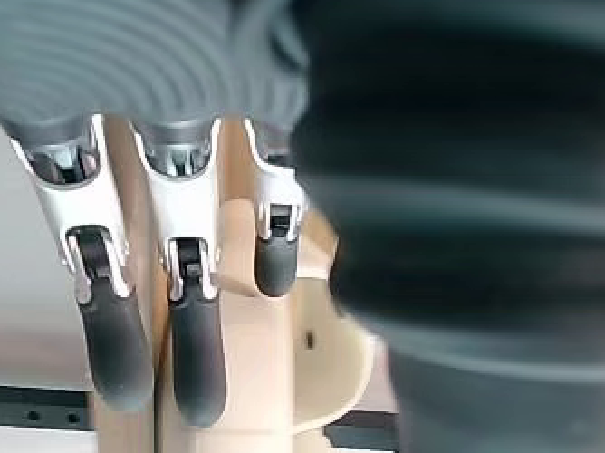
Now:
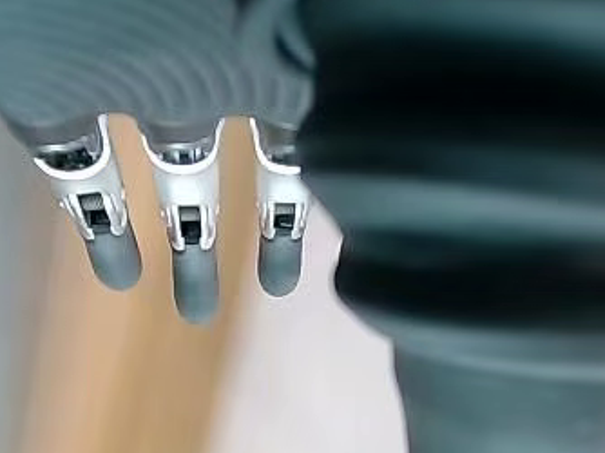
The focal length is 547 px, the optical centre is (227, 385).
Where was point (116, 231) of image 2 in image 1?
moved
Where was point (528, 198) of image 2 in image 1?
on the gripper
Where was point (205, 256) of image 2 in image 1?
moved
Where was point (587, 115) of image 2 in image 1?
on the gripper
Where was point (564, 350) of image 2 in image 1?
on the gripper
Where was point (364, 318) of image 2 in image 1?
on the gripper
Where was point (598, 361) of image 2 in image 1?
on the gripper
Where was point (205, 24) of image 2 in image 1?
on the gripper
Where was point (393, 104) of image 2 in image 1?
on the gripper
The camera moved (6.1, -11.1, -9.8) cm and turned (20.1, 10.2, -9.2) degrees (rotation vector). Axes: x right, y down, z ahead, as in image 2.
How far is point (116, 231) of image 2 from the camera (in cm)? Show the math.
Match in image 1: it moved, so can't triangulate
Depth by eye ≈ 15.5 cm
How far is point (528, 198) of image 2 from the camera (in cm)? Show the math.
Match in image 1: it moves with the camera, so can't triangulate
Depth by eye ≈ 4.5 cm
